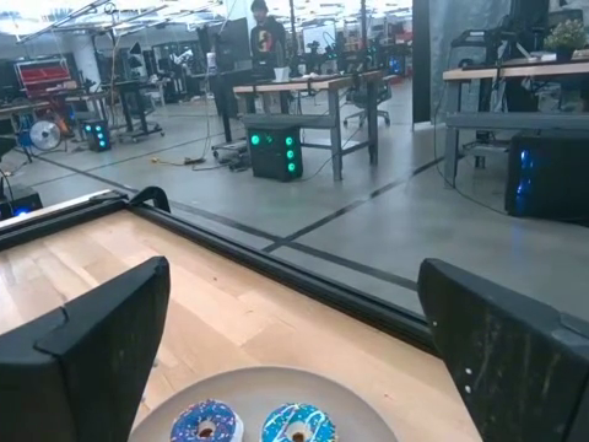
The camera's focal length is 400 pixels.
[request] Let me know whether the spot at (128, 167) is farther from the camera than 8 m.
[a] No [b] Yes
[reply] a
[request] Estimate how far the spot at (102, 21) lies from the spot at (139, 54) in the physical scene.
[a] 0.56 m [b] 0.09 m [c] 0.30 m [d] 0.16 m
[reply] a
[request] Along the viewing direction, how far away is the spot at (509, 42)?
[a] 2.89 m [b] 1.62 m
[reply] a
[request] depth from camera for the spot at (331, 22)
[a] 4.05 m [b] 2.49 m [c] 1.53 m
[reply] a
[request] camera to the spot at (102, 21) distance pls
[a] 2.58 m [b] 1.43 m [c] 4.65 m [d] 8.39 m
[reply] c
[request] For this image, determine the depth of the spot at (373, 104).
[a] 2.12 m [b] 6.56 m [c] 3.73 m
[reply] c
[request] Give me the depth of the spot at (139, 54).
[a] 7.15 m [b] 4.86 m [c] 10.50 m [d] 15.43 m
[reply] b
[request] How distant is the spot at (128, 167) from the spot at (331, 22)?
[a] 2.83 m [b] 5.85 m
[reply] a
